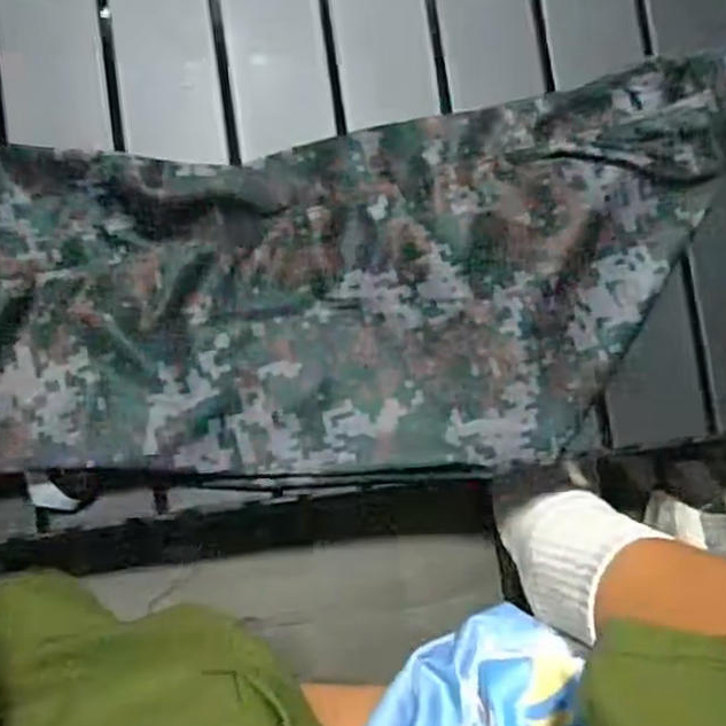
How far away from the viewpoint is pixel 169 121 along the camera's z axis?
1.366ft

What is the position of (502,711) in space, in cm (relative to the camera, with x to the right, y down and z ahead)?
(7.3, 18.2, 41.8)

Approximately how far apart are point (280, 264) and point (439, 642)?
240 mm

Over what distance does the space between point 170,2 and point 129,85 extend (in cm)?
5.1

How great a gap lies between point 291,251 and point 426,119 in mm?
101

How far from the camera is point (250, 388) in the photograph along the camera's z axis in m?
0.40

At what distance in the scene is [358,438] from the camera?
405mm

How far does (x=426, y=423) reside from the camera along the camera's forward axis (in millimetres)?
408

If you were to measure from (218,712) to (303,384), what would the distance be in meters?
0.16

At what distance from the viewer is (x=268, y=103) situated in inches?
16.54

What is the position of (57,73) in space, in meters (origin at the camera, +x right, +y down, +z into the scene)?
(-0.161, -0.152, 0.413)

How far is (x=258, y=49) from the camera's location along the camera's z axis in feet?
1.39

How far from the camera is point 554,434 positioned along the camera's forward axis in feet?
1.34

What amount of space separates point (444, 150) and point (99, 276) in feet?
0.62

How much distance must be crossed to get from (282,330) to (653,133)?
221mm

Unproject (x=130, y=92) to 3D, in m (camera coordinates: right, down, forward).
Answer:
(-0.123, -0.143, 0.415)

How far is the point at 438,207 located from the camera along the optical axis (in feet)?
1.34

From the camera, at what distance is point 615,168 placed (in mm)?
424
